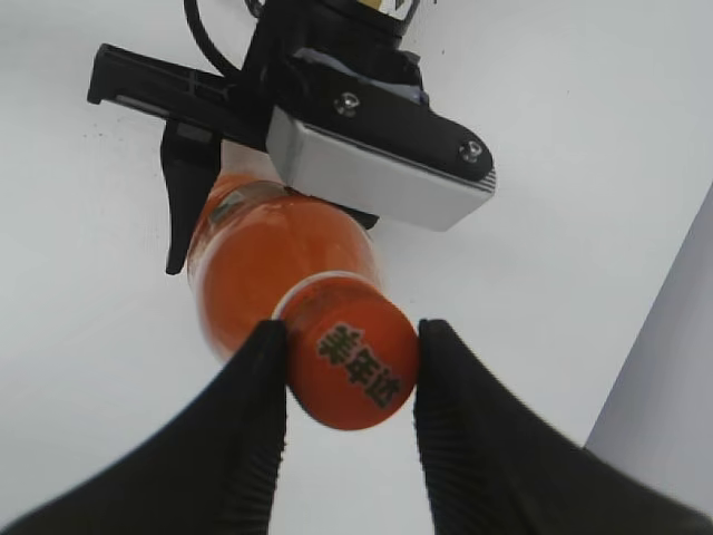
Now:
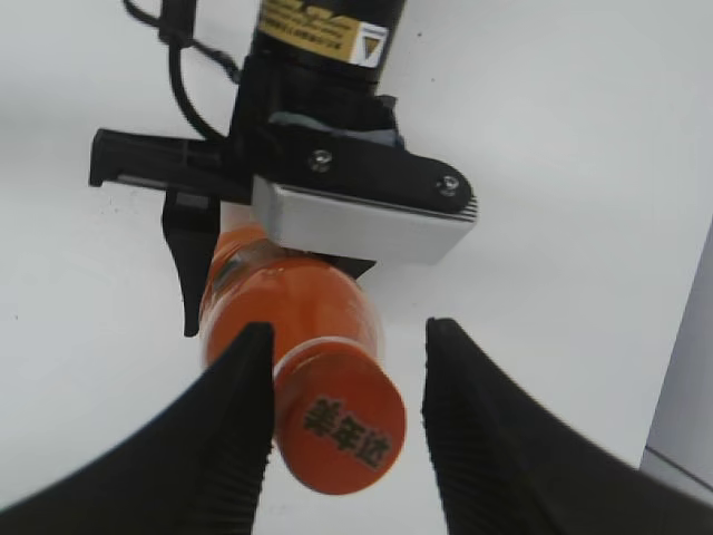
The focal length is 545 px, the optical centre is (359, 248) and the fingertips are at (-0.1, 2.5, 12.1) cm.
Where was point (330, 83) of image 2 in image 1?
[356, 29]
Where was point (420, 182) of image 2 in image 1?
[444, 143]
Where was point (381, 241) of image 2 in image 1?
[396, 197]
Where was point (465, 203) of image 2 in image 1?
[485, 172]
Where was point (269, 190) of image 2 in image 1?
[290, 126]
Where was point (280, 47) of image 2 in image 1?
out of view
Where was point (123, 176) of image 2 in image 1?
[122, 97]
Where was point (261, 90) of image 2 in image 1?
[286, 24]
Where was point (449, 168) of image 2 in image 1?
[472, 135]
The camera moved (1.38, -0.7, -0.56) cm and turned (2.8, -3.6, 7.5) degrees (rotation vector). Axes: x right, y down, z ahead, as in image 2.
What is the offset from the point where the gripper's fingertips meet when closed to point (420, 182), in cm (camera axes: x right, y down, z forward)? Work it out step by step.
Same point in image 1: (444, 143)
Lens distortion: small
With the camera's turn undone = (444, 143) rotated by (-2.8, 3.6, -7.5) degrees = (466, 157)
Disparity in x = 466 - 420 = 46 px
Pixels from centre = 466 - 359 = 107 px
Depth = (focal length * move right - pixels from centre * move ahead) / disparity = (545 * 1.38 - 107 * (-0.56)) / 46 = (752.1 - (-59.92)) / 46 = 812.02 / 46 = 17.7 cm
Right of the camera = (x - centre x) * depth / focal length = (420 - 359) * 17.7 / 545 = 2.0 cm
Down from the camera = (y - centre y) * depth / focal length = (182 - 248) * 17.7 / 545 = -2.1 cm
From the fingertips = (right, down, depth) - fingertips = (2.0, -2.1, 17.7) - (-0.1, 2.5, 12.1) = (2.1, -4.6, 5.6) cm
Between the fingers? no
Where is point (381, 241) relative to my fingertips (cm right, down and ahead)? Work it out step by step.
Same point in image 1: (396, 197)
Lens distortion: small
With the camera's turn undone = (396, 197) rotated by (-2.8, 3.6, -7.5) degrees = (425, 217)
Disparity in x = 425 - 381 = 44 px
Pixels from centre = 425 - 359 = 66 px
Depth = (focal length * move right - pixels from centre * move ahead) / disparity = (545 * 1.38 - 66 * (-0.56)) / 44 = (752.1 - (-36.96)) / 44 = 789.06 / 44 = 17.9 cm
Right of the camera = (x - centre x) * depth / focal length = (381 - 359) * 17.9 / 545 = 0.7 cm
Down from the camera = (y - centre y) * depth / focal length = (241 - 248) * 17.9 / 545 = -0.2 cm
From the fingertips = (right, down, depth) - fingertips = (0.7, -0.2, 17.9) - (-0.1, 2.5, 12.1) = (0.8, -2.7, 5.8) cm
Between the fingers? no
